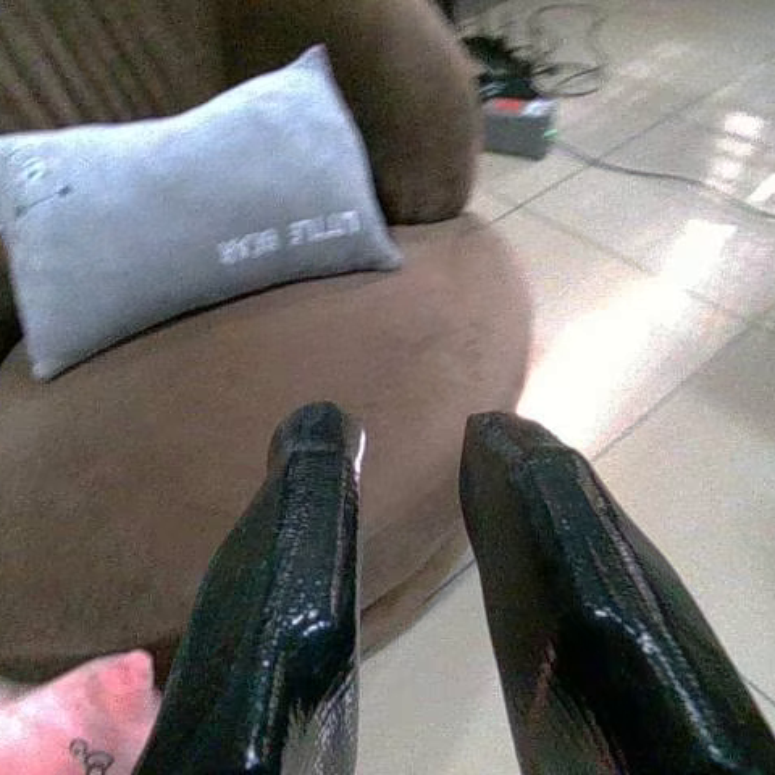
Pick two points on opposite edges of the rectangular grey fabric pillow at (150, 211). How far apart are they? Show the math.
True size ≈ 37.6 cm
Edges: (7, 257), (362, 144)
Size in pixels = √((362 - 7)² + (257 - 144)²) = 373 px
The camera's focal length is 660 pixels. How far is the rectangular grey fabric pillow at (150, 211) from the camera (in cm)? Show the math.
Depth = focal length × true size / size in pixels = 660 × 37.6 / 373 = 66.5 cm
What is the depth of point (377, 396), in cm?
59.4
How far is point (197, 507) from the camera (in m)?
0.541
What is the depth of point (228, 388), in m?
0.617
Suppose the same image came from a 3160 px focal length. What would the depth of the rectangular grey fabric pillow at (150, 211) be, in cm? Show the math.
Depth = focal length × true size / size in pixels = 3160 × 37.6 / 373 = 318.5 cm
